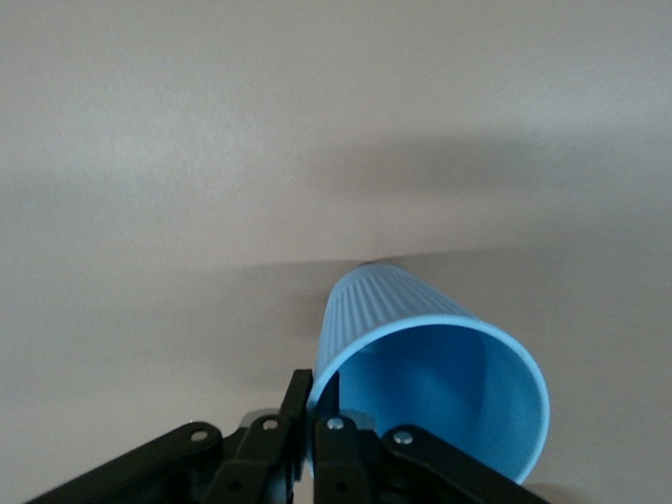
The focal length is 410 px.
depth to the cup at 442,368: 20.7 cm.
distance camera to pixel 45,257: 24.4 cm.
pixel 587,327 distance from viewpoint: 25.2 cm.
